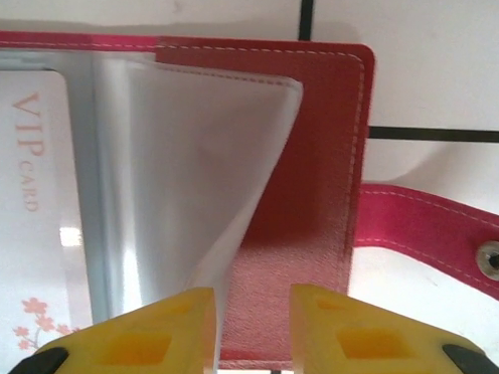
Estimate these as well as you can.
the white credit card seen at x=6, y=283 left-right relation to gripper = Left
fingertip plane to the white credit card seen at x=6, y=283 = 0.014 metres
